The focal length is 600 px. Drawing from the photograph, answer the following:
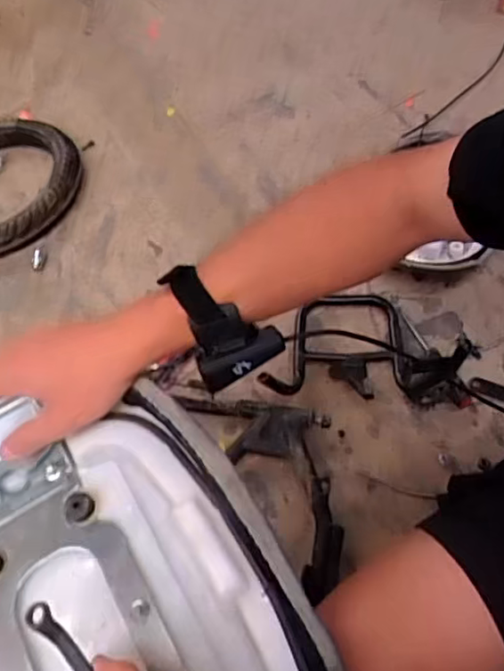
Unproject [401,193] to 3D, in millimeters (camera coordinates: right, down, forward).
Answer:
(97, -92, 375)

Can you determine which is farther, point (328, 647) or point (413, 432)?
point (413, 432)

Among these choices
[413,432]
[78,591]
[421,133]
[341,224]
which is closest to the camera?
[341,224]

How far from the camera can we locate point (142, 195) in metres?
1.243

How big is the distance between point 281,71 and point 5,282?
750mm

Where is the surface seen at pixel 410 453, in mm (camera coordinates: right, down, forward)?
(236, 174, 894)

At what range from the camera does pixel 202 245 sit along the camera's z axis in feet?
3.827

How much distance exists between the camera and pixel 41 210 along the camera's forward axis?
120.1cm

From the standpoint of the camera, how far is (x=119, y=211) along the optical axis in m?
1.229

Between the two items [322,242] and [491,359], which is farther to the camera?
[491,359]

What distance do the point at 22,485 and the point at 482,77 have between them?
4.036 feet

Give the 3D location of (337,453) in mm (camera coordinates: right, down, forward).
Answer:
(130, 177, 923)

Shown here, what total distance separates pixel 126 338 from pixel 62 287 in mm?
787

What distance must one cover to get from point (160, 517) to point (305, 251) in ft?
0.736

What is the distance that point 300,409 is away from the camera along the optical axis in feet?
3.045

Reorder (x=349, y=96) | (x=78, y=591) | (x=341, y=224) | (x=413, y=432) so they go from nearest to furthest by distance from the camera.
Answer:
(x=341, y=224), (x=78, y=591), (x=413, y=432), (x=349, y=96)

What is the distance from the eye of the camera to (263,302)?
42.3cm

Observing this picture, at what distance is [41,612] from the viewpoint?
1.273 feet

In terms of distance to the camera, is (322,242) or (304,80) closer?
(322,242)

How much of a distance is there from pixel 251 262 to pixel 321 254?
0.164 feet

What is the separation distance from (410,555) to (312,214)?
10.33 inches

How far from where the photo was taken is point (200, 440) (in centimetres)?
43.8

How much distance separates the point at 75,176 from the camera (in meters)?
1.250
